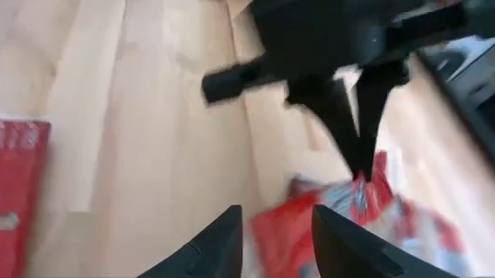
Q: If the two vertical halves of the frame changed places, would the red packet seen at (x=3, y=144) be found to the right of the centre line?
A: Yes.
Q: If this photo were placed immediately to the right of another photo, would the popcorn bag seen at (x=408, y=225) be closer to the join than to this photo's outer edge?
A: No.
